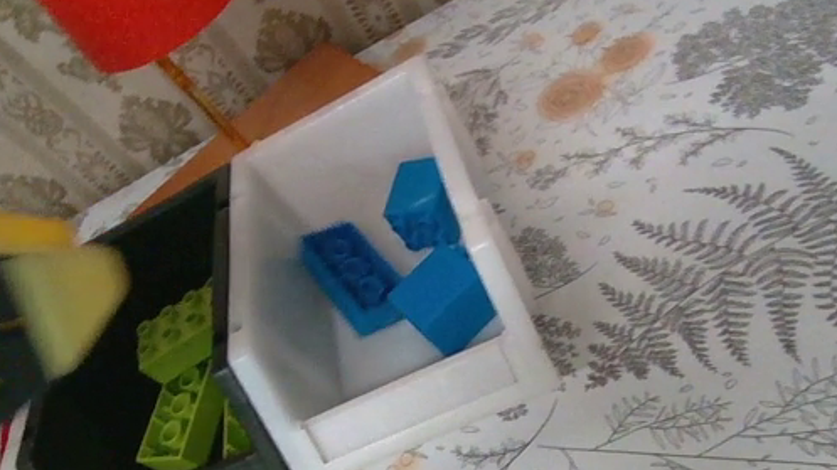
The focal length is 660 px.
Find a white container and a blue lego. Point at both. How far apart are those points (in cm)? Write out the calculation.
White container: at (325, 427), depth ≈ 27.7 cm
Blue lego: at (442, 297), depth ≈ 30.5 cm
Difference in the image plane ≈ 7.3 cm
Depth difference = 30.5 − 27.7 = 2.8 cm
Straight-line distance = √(difference in the image plane² + depth difference²) = √(7.3² + 2.8²) = 7.8 cm
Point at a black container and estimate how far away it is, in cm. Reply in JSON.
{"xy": [86, 427], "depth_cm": 33.2}
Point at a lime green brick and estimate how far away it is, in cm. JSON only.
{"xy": [182, 423], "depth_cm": 35.1}
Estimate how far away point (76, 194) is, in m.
0.594
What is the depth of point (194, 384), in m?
0.359
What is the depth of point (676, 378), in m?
0.270
